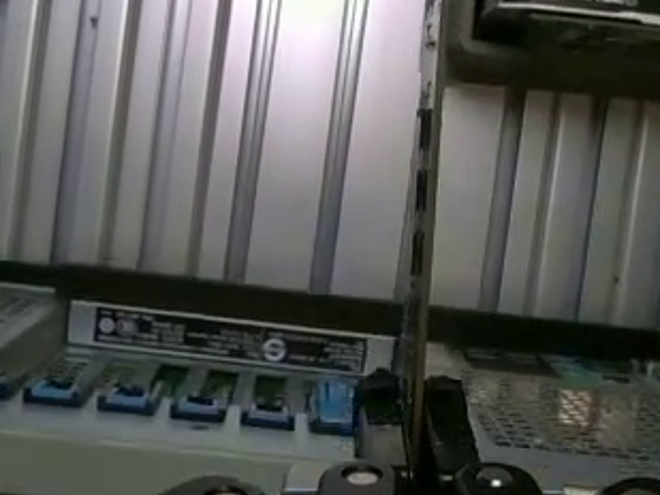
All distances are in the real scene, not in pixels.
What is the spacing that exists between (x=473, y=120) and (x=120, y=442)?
229 millimetres

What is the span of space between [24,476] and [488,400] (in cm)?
15.6

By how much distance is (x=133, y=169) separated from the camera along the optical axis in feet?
1.231

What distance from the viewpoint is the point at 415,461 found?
0.135m

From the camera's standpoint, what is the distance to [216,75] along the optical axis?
37.3 centimetres

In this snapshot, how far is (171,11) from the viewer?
0.368m

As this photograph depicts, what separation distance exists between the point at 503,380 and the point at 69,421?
0.553 ft

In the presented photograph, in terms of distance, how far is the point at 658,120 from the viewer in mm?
388

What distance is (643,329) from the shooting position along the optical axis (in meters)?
0.387

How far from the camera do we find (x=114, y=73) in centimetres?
37.0

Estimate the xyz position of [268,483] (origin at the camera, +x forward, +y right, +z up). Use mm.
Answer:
(223, -16, -60)

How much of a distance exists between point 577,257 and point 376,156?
0.105 meters

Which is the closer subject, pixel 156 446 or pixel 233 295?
pixel 156 446

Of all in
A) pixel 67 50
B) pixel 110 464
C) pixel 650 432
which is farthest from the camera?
pixel 67 50

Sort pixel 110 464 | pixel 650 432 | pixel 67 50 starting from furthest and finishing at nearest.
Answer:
pixel 67 50 > pixel 650 432 > pixel 110 464

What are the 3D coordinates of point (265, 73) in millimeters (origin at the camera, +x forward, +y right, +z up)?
(374, -29, 79)

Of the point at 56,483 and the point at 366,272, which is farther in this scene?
the point at 366,272

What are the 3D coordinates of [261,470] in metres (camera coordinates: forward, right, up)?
(0.223, -0.018, -0.057)

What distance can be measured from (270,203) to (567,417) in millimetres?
160

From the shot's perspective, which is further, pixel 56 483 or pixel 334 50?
pixel 334 50

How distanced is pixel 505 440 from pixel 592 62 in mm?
181

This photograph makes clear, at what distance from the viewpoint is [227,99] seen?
374mm

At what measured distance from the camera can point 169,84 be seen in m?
0.372
